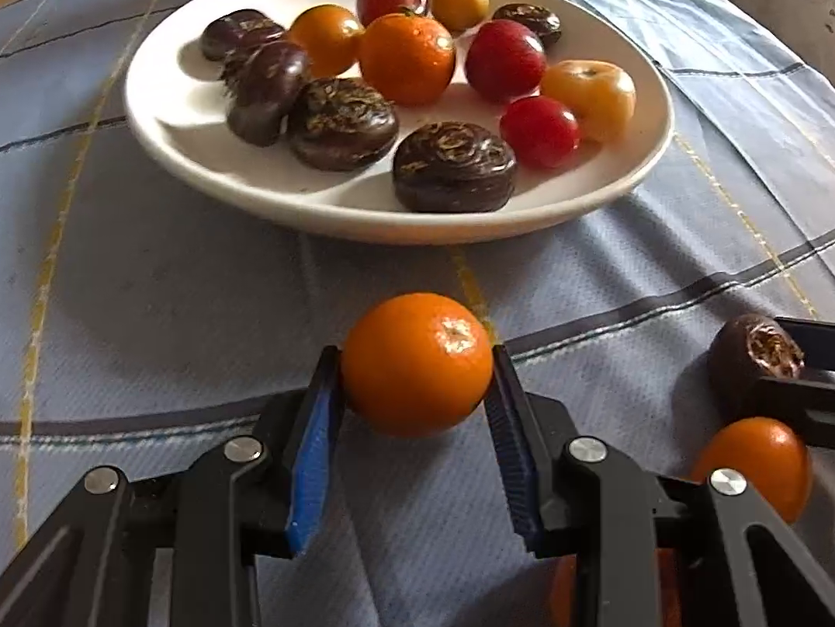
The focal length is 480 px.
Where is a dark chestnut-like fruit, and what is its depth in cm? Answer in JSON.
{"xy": [452, 164], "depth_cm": 15.0}
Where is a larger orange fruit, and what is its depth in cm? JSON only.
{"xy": [417, 357], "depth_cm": 9.8}
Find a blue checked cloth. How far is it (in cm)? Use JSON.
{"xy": [21, 308], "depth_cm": 13.5}
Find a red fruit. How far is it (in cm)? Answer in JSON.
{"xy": [504, 66], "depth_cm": 19.8}
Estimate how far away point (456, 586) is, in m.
0.097
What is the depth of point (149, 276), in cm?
15.2
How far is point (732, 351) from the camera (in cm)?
13.0
